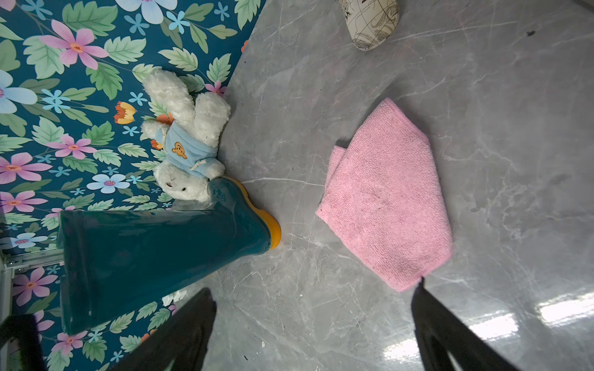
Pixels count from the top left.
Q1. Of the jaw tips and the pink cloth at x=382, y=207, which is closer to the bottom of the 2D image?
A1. The jaw tips

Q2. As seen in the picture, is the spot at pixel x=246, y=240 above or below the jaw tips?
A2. Above

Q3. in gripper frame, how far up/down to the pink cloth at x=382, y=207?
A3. Down by 5.1 cm

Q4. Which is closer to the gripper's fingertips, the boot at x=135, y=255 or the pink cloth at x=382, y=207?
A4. The pink cloth

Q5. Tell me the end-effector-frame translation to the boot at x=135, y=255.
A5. Left by 18.9 cm / down by 8.3 cm / forward by 10.6 cm

